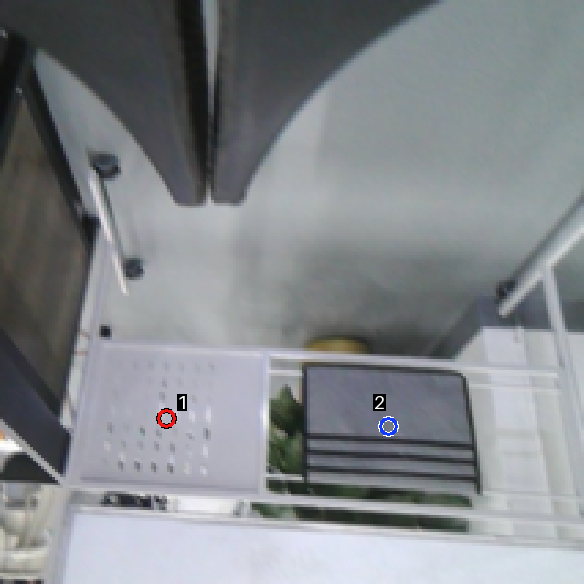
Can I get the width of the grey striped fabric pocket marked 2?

I'd say 0.41 metres.

